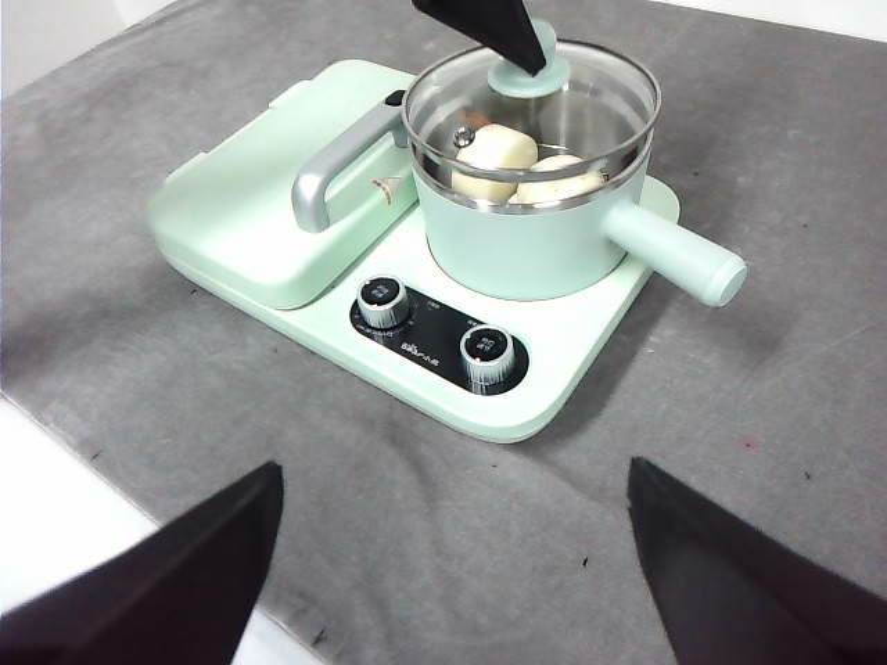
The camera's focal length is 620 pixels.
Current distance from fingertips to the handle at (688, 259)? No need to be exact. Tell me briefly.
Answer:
The separation between the fingertips and the handle at (688, 259) measures 27 cm.
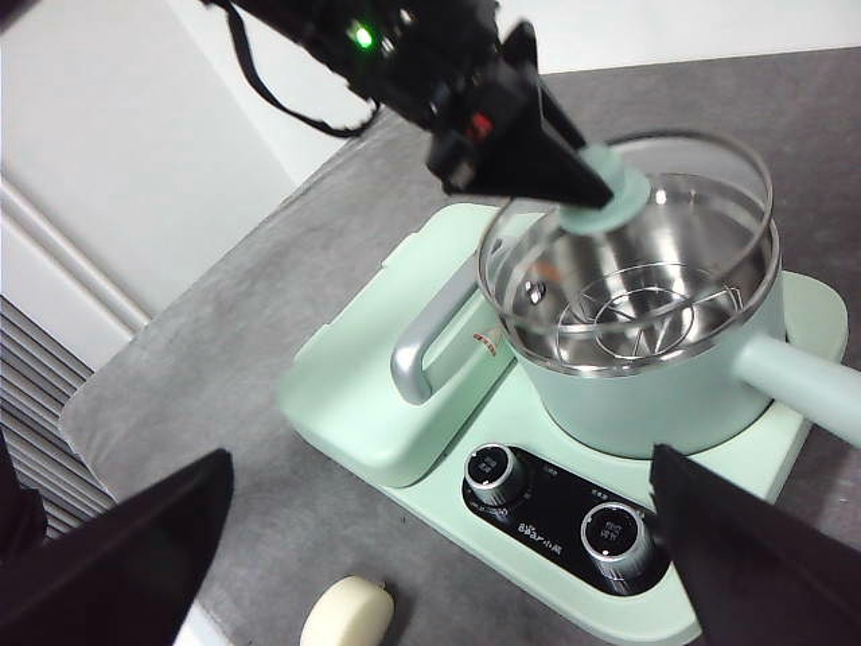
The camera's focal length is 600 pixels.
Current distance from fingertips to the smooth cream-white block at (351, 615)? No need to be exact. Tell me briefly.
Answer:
The separation between the fingertips and the smooth cream-white block at (351, 615) measures 31 cm.
